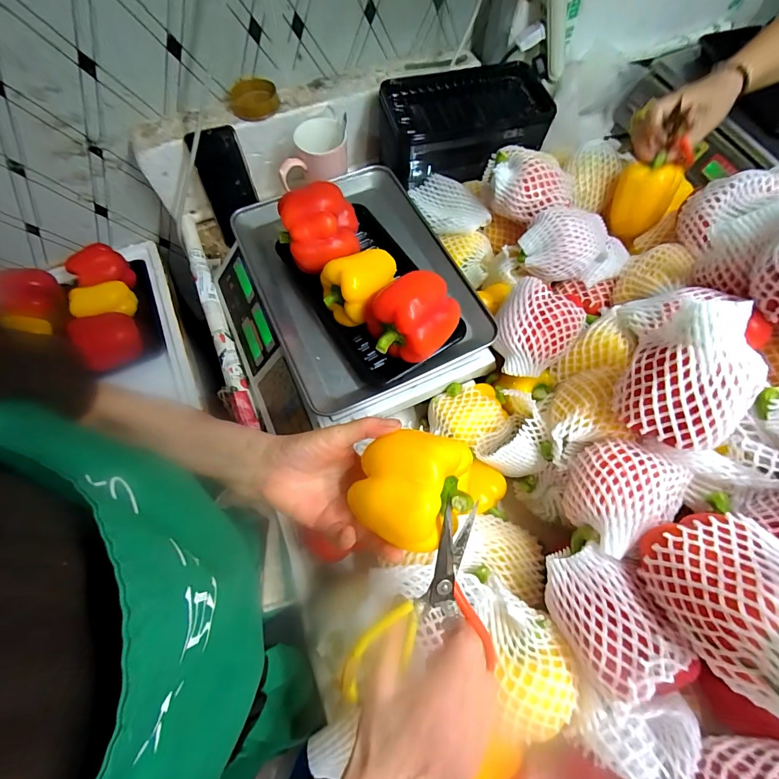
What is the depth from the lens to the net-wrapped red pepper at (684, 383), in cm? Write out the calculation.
Opposite edges: (694, 299), (694, 451)
Actual size parallel to the image plane ≈ 13.3 cm
Size in pixels = 451 - 299 = 152 px
Focal length ≈ 380 px
Distance from the camera = focal length × actual size / size in pixels = 380 × 13.3 / 152 = 33.2 cm
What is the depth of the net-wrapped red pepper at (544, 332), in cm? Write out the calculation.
Opposite edges: (558, 294), (503, 373)
Actual size parallel to the image plane ≈ 11.6 cm
Size in pixels = √((558 - 503)² + (373 - 294)²) = 96 px
Distance from the camera = focal length × actual size / size in pixels = 380 × 11.6 / 96 = 45.9 cm
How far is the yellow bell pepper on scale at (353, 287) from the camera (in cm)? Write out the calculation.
Opposite edges: (359, 252), (359, 325)
Actual size parallel to the image plane ≈ 8.6 cm
Size in pixels = 325 - 252 = 73 px
Distance from the camera = focal length × actual size / size in pixels = 380 × 8.6 / 73 = 44.8 cm
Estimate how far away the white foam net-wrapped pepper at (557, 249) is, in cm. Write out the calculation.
Opposite edges: (517, 244), (606, 244)
Actual size parallel to the image plane ≈ 11.6 cm
Size in pixels = 606 - 517 = 89 px
Distance from the camera = focal length × actual size / size in pixels = 380 × 11.6 / 89 = 49.5 cm
